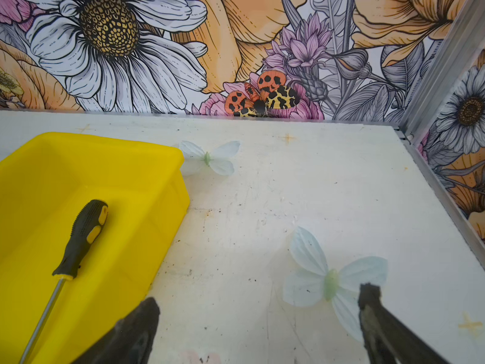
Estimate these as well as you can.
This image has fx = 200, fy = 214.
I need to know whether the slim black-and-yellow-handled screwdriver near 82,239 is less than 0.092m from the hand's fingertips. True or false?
false
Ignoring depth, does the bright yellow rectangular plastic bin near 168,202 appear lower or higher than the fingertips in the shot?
higher
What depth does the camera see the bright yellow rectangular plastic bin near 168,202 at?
0.208m
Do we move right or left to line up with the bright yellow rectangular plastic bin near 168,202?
left
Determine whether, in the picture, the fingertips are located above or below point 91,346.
above
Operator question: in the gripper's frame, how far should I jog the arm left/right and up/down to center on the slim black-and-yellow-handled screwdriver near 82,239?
left 0.182m, down 0.049m
